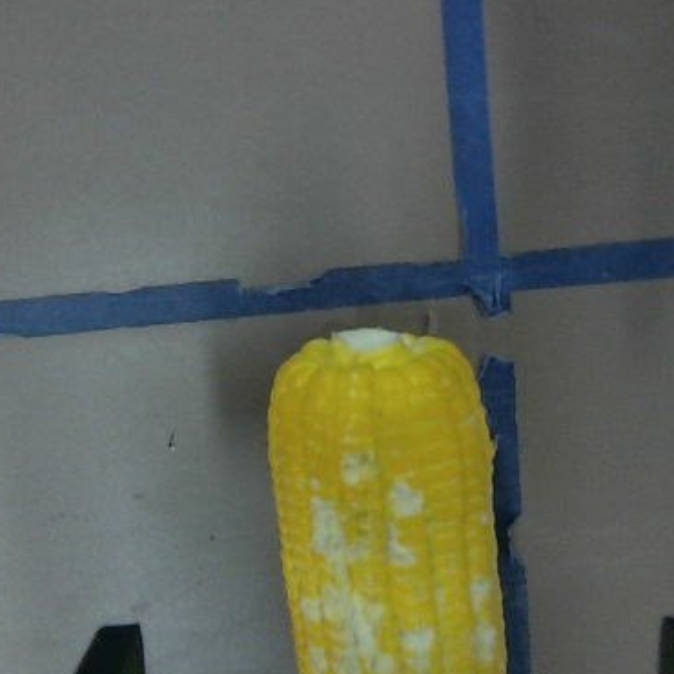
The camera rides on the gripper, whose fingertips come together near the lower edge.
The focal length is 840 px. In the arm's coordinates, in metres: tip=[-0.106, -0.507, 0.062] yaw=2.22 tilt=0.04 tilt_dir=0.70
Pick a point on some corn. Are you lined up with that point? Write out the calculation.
Corn: pixel (379, 438)
Where the gripper would land: (389, 609)
Gap right in the picture ≈ -0.001 m
Gap up in the picture ≈ 0.036 m
Picture right, in the arm's axes = (cos(yaw), sin(yaw)) = (cos(2.22), sin(2.22)) = (-0.605, 0.797)
Picture up, in the arm's axes = (-sin(yaw), cos(yaw)) = (-0.797, -0.605)
Move = gap right × picture right + gap up × picture up = -0.001 × (-0.605, 0.797) + 0.036 × (-0.797, -0.605) = (-0.028, -0.023) m
New position = tip + move = (-0.106, -0.507) + (-0.028, -0.023) = (-0.134, -0.530) m
Length of the move = √((-0.028)² + (-0.023)²) = 0.036 m
Lined up (within 0.02 m)? 0.036 ≥ 0.02, so no
